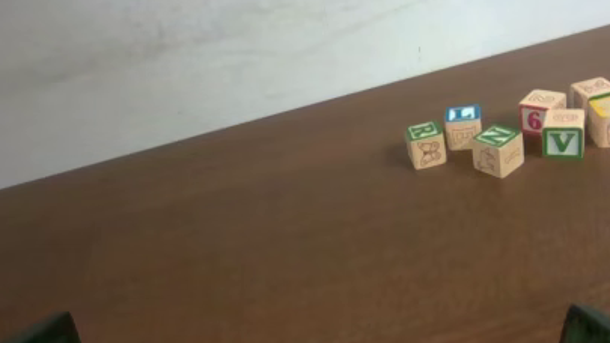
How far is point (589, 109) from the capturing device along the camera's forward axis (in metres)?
0.401

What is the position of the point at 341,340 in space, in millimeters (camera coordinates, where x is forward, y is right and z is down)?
(306, 23, 106)

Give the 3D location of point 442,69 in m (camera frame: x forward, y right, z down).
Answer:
(0.608, 0.173, -0.128)

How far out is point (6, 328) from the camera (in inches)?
16.04

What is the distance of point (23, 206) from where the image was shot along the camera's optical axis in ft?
1.960

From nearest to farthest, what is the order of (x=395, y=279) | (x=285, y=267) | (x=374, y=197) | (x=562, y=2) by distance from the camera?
(x=395, y=279), (x=285, y=267), (x=374, y=197), (x=562, y=2)

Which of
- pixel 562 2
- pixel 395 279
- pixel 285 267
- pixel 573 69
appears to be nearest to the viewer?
pixel 395 279

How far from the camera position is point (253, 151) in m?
0.558

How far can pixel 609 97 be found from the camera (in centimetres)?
39.8

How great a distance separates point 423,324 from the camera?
299 millimetres

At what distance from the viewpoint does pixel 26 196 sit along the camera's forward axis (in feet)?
2.035

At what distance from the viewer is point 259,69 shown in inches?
23.49

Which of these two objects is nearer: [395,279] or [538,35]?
[395,279]

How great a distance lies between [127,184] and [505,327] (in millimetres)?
441

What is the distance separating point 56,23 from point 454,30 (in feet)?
1.516

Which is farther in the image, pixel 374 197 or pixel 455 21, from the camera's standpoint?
pixel 455 21

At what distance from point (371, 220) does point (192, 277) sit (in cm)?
15.2

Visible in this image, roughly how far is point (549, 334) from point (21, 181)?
2.105 feet

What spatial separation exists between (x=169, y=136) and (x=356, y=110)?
0.242 metres

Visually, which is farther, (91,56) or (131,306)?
(91,56)

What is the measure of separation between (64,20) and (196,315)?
0.387m

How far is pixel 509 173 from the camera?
399 mm

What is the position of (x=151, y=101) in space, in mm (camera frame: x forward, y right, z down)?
(609, -189, -87)
